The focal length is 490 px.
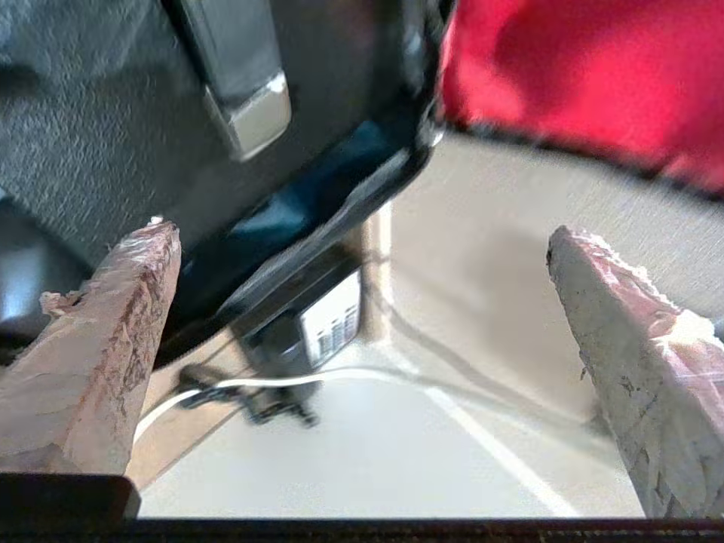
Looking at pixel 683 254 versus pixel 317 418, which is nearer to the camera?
pixel 683 254

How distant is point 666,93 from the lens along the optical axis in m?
0.208

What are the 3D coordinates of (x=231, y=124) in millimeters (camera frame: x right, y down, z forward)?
(-55, -61, 198)

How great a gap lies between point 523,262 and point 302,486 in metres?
0.422

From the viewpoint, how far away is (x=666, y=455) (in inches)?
3.38

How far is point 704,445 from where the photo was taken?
0.077m

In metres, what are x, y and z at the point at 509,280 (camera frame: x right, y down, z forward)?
(0.119, 0.007, 0.409)

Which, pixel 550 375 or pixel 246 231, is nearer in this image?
pixel 246 231

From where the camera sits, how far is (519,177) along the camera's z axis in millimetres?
333

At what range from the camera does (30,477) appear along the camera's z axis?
0.058 meters

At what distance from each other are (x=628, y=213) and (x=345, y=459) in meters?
0.483

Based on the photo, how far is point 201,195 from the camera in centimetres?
21.5

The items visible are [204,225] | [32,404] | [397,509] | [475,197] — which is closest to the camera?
[32,404]

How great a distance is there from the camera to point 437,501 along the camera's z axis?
0.617 metres

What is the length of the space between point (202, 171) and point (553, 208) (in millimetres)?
229

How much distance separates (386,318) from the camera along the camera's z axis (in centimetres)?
64.3

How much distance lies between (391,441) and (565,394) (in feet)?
0.911

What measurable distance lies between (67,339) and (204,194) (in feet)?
0.474

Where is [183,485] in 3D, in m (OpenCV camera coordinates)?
(-0.234, 0.279, 0.618)

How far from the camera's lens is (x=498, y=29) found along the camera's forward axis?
233 millimetres

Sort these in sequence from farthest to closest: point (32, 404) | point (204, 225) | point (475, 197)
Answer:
1. point (475, 197)
2. point (204, 225)
3. point (32, 404)

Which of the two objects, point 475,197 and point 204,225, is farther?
point 475,197
